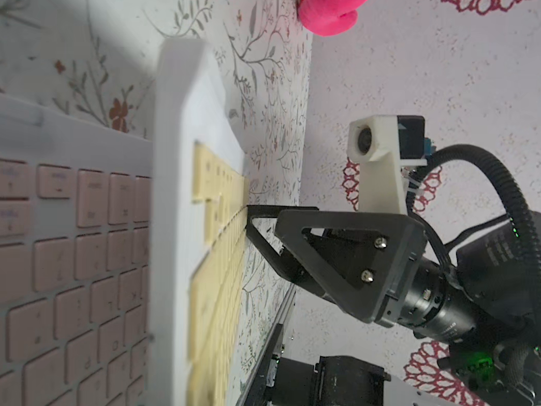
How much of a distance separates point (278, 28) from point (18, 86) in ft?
1.092

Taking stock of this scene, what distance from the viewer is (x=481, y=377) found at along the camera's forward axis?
0.942 ft

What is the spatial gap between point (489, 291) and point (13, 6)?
0.287 m

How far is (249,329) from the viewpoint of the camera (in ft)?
1.198

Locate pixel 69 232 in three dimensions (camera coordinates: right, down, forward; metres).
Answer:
(-0.059, 0.008, 0.093)

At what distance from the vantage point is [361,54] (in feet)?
2.305

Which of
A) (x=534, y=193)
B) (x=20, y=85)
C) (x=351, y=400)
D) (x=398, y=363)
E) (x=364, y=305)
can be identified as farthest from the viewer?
(x=398, y=363)

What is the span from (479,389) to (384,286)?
0.153 m

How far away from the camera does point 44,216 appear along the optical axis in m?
0.085

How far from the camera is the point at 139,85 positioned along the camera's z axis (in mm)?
134

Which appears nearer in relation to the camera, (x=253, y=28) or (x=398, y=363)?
(x=253, y=28)

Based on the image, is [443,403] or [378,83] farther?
[378,83]

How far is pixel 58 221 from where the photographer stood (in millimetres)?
90

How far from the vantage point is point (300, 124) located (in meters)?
0.626

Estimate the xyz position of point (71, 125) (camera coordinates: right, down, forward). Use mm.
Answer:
(-59, -22, 97)

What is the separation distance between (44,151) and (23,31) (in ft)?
0.092

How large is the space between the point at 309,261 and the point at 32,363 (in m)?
0.170

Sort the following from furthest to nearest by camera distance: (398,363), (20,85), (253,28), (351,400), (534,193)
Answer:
(398,363) → (534,193) → (351,400) → (253,28) → (20,85)

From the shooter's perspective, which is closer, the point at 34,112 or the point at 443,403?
the point at 34,112

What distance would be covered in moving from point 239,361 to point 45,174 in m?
0.299

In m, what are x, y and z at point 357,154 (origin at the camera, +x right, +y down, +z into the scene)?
(0.065, -0.035, 0.290)

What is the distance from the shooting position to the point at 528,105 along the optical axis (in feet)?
2.155

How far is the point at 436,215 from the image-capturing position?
0.719m
